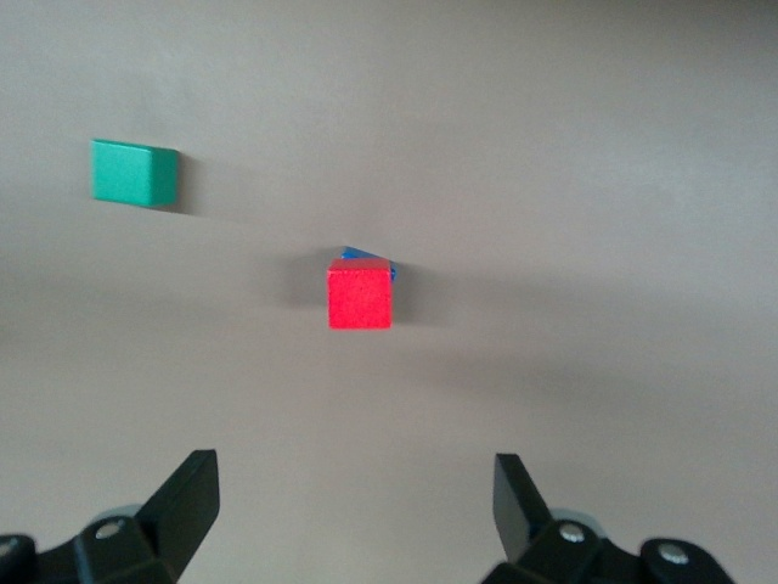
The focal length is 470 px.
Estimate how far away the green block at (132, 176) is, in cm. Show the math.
Actual span ≈ 4.9 cm
Endpoints: (129, 204), (137, 145)
Apparent span = √((137 − 129)² + (204 − 145)²) = 60 px
Depth = focal length × actual span / apparent span = 470 × 4.9 / 60 = 38.4 cm
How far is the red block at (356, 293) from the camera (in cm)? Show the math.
Actual span ≈ 4.9 cm
Endpoints: (328, 293), (390, 293)
Apparent span = 390 − 328 = 62 px
Depth = focal length × actual span / apparent span = 470 × 4.9 / 62 = 37.1 cm
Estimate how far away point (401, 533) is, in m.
0.532
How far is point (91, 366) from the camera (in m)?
0.477
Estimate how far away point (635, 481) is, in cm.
52.2
